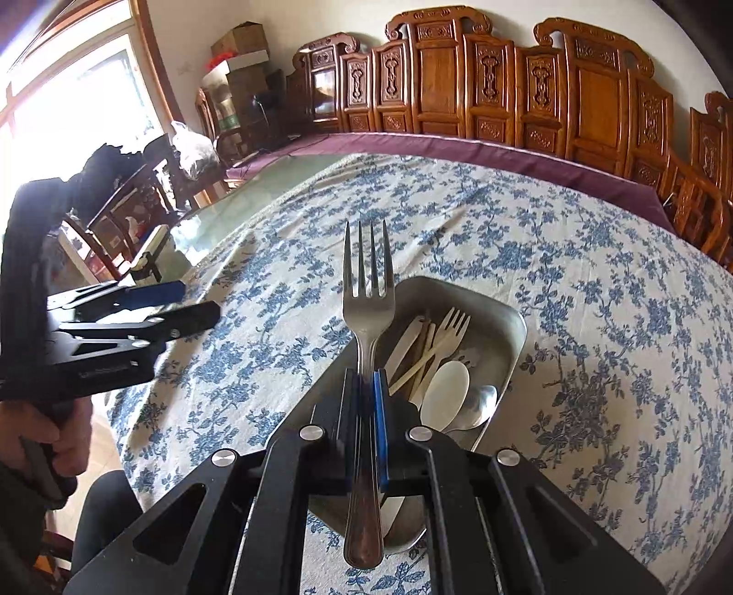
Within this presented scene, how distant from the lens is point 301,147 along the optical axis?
1310 millimetres

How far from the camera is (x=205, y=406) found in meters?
0.262

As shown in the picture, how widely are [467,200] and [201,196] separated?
1649 millimetres

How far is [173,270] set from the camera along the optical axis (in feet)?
1.605

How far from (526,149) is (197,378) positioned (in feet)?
4.023

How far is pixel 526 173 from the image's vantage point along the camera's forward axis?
27.68 inches

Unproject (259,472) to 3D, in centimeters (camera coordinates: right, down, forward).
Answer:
(-3.0, 4.7, 6.7)

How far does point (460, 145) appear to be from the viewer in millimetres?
923

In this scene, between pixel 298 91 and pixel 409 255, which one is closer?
pixel 409 255

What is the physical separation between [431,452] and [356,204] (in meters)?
0.470

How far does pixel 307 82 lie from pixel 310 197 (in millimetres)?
1408

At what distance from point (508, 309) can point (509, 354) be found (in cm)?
4.8

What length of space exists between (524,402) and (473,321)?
0.291 feet

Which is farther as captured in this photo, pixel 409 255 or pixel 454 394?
pixel 409 255

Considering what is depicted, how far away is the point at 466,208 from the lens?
1.354 ft

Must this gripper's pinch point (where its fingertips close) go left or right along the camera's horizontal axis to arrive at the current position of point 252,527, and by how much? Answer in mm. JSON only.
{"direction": "left", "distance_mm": 25}

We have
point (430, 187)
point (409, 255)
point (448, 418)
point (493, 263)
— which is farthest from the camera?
point (430, 187)

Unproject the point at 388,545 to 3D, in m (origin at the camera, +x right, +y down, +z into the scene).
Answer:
(0.018, 0.175, 0.154)

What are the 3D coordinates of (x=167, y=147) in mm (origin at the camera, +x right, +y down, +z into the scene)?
(-865, -709, 857)

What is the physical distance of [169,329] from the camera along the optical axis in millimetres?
132

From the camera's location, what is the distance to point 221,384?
27.9 centimetres

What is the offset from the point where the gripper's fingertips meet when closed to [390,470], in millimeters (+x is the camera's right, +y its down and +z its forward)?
(6, 8, -60)

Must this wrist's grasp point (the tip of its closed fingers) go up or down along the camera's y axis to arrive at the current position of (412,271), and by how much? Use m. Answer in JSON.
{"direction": "up", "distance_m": 0.083}

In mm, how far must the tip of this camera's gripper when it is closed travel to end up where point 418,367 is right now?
109

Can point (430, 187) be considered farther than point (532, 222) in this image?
Yes

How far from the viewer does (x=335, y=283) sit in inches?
13.78

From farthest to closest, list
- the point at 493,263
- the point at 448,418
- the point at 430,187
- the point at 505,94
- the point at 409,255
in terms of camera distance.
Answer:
the point at 505,94, the point at 430,187, the point at 409,255, the point at 493,263, the point at 448,418
